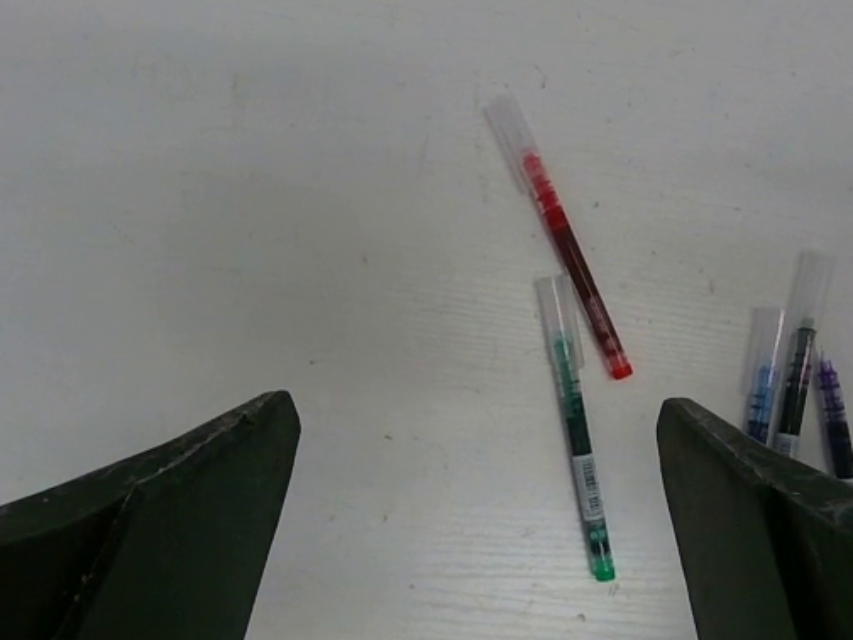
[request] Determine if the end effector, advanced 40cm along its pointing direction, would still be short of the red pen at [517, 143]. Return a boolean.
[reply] false
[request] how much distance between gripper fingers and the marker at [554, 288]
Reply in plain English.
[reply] 16.8cm in a straight line.
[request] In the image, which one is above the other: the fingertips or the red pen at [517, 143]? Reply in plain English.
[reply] In the image, the red pen at [517, 143] is above the fingertips.
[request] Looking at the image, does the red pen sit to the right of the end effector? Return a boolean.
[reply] true
